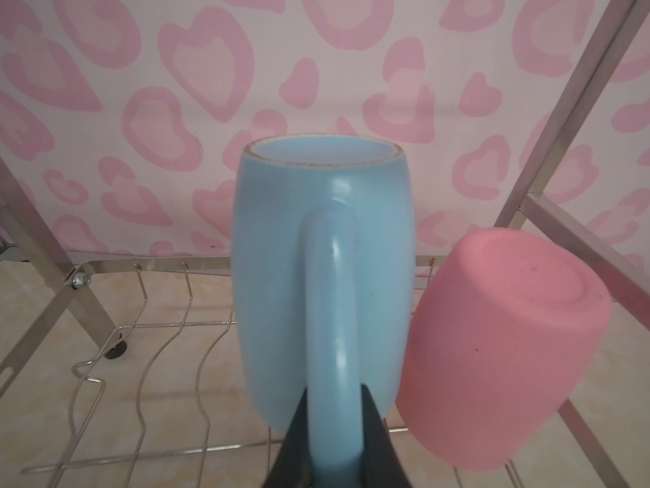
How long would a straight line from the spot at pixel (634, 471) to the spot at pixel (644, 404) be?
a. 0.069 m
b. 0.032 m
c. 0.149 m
a. 0.069 m
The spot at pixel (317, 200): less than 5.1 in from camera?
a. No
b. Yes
b. Yes
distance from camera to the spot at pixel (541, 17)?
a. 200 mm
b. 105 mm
a. 200 mm
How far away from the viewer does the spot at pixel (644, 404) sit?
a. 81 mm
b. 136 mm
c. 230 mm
c. 230 mm
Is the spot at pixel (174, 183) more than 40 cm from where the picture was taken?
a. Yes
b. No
b. No
